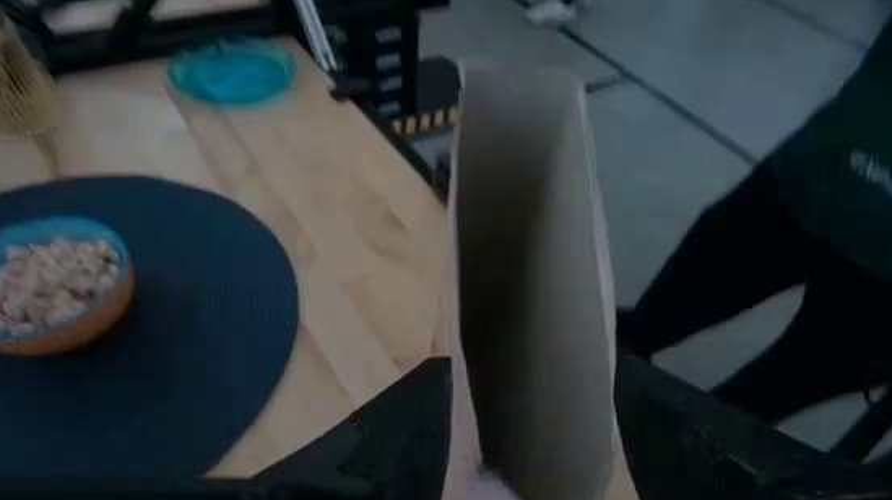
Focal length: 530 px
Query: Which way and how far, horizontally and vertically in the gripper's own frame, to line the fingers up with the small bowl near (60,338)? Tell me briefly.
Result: Move the gripper 334 mm left and 108 mm down.
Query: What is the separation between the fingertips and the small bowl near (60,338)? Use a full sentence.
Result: The gap from the gripper tips to the small bowl near (60,338) is around 433 mm.
